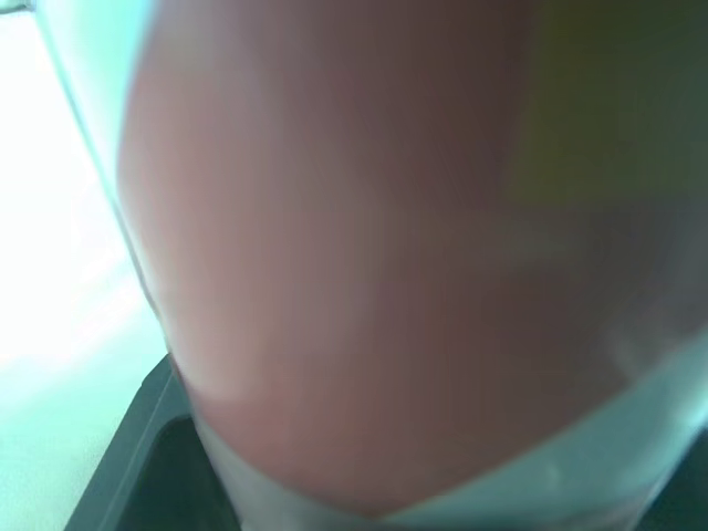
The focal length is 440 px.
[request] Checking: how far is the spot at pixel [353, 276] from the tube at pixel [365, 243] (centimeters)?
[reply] 0.6 centimeters
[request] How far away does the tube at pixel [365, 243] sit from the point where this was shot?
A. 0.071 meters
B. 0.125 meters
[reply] A.
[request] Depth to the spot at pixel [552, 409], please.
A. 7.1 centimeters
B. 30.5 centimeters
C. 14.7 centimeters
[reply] A.
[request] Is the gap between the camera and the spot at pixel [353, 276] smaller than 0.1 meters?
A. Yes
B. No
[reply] A.
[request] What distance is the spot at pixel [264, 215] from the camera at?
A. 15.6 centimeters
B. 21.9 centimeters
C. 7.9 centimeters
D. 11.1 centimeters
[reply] C.
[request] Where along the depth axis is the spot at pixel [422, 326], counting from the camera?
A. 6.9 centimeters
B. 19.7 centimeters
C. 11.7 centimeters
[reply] A.
